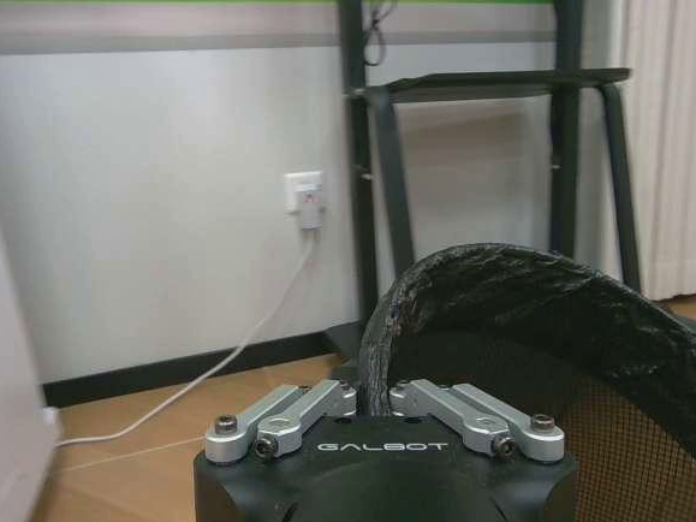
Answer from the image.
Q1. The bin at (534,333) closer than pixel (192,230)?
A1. yes

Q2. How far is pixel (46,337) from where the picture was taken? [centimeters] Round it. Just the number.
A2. 93

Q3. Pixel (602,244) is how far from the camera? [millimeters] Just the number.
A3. 1152

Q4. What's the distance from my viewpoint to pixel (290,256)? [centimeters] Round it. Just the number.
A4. 106

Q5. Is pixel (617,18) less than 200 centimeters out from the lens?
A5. yes

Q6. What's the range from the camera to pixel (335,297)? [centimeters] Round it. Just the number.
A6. 111

